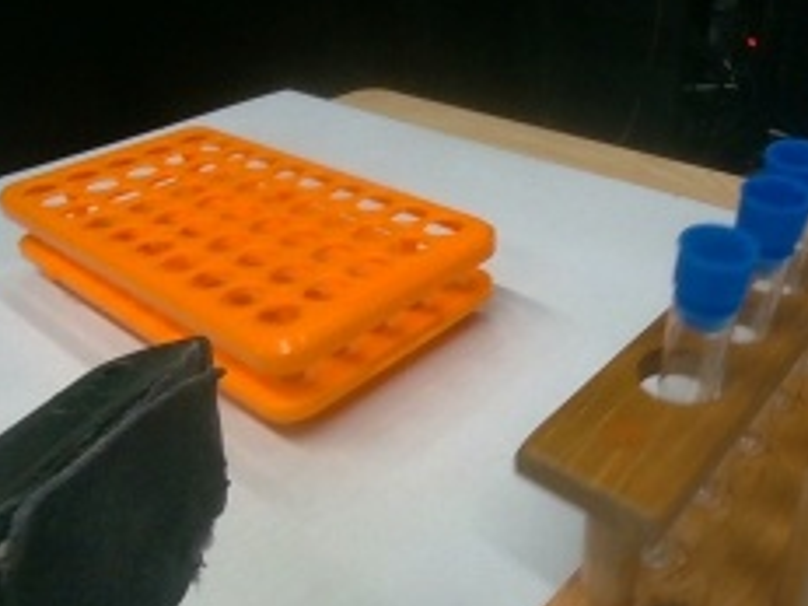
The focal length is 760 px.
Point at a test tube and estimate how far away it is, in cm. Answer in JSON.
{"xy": [718, 246], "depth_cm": 15.9}
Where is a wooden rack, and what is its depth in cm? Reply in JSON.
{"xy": [739, 492], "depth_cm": 24.6}
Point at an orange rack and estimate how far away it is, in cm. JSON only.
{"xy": [218, 239], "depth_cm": 33.5}
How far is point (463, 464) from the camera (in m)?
0.28
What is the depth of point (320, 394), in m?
0.29
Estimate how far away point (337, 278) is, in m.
0.30
